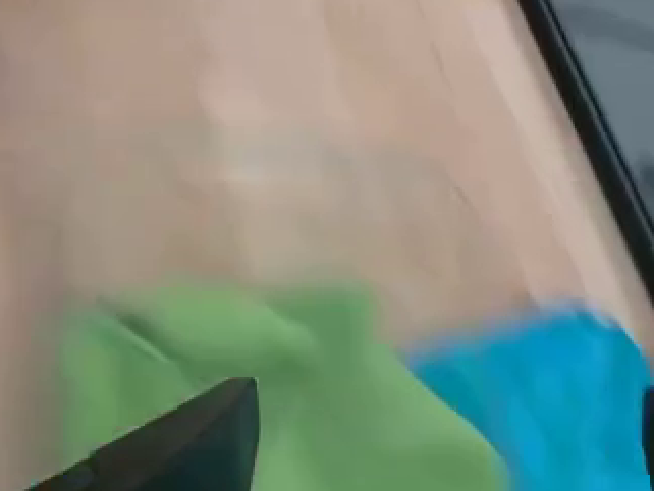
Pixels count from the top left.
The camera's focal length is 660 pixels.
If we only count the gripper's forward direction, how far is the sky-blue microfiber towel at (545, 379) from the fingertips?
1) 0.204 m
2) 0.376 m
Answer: 1
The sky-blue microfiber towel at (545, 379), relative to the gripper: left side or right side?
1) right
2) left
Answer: 1
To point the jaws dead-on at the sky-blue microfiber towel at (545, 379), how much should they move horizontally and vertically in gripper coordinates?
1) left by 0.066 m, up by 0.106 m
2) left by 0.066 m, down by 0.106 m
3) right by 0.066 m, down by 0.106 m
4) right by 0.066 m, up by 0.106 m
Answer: 3
